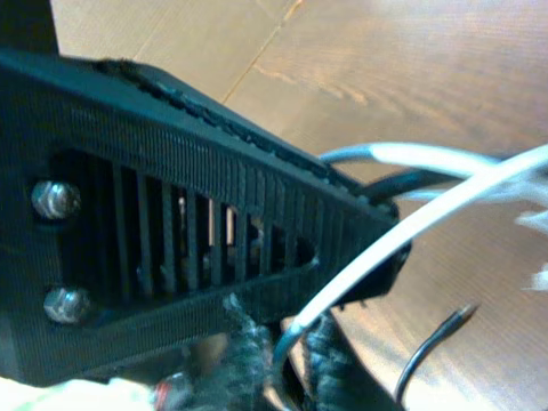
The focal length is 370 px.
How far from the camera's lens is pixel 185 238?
0.070 meters

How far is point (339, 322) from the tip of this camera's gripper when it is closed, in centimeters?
26.2

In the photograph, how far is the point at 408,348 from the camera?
279mm

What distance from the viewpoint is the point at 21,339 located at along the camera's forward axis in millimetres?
67

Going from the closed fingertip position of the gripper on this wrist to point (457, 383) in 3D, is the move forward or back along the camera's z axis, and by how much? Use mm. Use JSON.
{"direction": "forward", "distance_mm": 149}

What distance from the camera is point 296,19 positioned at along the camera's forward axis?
0.833 metres

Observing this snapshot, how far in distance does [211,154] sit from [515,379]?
0.820 feet

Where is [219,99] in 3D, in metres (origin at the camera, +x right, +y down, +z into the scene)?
(-0.133, -0.259, 0.911)

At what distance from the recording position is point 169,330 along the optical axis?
6.9 cm

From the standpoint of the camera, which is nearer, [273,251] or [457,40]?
[273,251]

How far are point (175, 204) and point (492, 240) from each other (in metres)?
0.273

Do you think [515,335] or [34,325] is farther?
[515,335]

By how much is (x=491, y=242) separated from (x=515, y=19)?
239mm

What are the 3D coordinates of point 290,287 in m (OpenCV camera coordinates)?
(0.003, 0.015, 0.069)

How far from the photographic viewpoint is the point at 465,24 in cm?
40.7

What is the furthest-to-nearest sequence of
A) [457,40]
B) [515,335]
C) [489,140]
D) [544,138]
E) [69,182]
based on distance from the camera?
[457,40], [489,140], [544,138], [515,335], [69,182]

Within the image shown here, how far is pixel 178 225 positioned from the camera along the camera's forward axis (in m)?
0.068

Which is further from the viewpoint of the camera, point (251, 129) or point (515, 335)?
point (515, 335)

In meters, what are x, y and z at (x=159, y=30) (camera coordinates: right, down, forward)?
(-0.250, -0.382, 0.805)

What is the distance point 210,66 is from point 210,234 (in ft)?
2.884

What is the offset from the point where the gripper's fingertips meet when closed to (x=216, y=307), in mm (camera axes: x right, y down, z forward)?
(-12, -15, -26)

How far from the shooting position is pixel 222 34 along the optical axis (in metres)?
0.849

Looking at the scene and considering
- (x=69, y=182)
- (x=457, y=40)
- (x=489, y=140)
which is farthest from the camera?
(x=457, y=40)

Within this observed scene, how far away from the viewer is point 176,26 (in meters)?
0.812

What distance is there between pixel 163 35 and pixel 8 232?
863 millimetres

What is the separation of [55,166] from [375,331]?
0.974 ft

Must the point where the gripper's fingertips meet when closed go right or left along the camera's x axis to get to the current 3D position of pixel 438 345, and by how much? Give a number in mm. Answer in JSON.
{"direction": "right", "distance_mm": 118}
